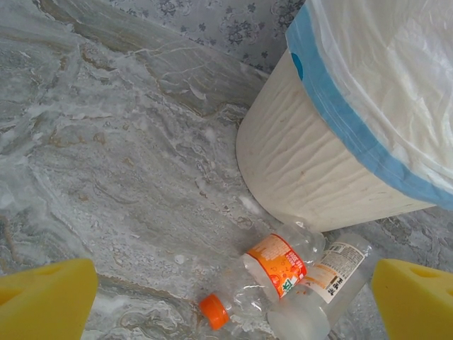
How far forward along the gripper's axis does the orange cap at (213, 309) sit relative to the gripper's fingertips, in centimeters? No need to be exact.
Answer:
about 11 cm
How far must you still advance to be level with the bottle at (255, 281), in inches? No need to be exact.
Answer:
about 5 in
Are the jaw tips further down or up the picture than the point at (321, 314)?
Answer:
up
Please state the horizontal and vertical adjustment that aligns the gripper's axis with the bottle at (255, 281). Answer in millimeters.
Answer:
24 mm to the right and 152 mm down
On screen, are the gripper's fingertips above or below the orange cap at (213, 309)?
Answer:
above
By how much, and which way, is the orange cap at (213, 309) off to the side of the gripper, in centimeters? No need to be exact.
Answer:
2 cm to the left
